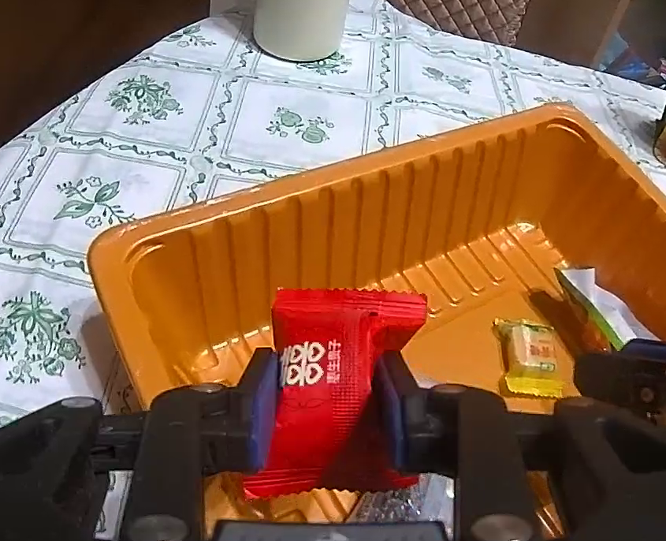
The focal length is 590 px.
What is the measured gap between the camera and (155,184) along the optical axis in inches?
12.14

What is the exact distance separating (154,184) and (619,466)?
28.3 centimetres

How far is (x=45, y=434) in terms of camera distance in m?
0.085

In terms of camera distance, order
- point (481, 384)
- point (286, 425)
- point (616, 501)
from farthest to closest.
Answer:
1. point (481, 384)
2. point (286, 425)
3. point (616, 501)

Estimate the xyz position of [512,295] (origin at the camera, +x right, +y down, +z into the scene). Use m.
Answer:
(0.095, 0.014, 0.303)

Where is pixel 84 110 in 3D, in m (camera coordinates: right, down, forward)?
(-0.156, -0.098, 0.335)

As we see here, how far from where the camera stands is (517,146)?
0.966ft

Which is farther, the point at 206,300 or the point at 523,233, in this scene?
the point at 523,233

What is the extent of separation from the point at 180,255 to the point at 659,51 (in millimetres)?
1142

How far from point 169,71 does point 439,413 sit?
0.328m

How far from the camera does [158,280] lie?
218 mm

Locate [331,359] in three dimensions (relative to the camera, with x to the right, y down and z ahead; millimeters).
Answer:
(0, 22, 148)

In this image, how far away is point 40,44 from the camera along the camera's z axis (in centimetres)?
153.9

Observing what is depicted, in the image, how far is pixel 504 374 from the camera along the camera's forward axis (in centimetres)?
26.8

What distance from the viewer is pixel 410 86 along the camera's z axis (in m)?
0.397

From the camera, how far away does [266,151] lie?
1.105ft

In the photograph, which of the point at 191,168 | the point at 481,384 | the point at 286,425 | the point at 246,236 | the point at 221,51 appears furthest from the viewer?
the point at 221,51

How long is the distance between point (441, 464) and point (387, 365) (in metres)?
0.042

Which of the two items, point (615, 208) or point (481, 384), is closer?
point (481, 384)

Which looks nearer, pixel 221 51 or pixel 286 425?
pixel 286 425

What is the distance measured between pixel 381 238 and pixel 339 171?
0.148 ft

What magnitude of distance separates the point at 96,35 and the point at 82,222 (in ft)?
5.252

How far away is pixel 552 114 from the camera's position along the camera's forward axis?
301 mm
